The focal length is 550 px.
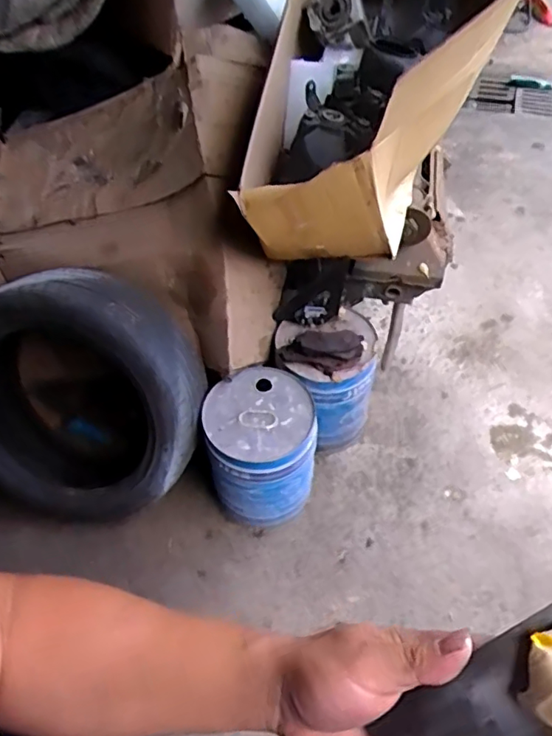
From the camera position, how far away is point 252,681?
0.32m

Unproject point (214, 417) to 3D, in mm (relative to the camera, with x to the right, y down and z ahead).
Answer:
(-143, 114, 1274)

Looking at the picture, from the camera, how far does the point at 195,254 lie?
1.20m

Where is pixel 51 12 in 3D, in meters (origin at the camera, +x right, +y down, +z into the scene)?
(-0.426, -0.674, 1.039)

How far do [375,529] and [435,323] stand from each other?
2.792 ft

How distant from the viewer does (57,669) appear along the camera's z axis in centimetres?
34.1

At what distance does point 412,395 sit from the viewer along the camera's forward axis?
1.75 metres

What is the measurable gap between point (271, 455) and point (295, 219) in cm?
51.1

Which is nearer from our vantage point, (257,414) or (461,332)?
(257,414)

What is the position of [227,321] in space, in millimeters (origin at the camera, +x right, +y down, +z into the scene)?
(-110, -107, 1252)

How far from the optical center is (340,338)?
53.54 inches

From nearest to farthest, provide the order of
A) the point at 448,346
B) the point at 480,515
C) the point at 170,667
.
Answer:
the point at 170,667 → the point at 480,515 → the point at 448,346

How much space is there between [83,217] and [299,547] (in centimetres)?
99.8

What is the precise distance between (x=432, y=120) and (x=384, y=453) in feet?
2.93

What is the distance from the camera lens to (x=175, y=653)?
33.4 cm

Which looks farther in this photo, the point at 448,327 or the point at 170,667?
the point at 448,327

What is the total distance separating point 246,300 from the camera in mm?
1342

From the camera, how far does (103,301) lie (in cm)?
117.8

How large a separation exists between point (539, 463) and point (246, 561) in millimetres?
894

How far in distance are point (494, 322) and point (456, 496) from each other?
75.4cm

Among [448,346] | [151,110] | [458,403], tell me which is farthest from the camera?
[448,346]

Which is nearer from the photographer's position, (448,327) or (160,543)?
(160,543)

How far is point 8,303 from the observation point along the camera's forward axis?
1.16 metres
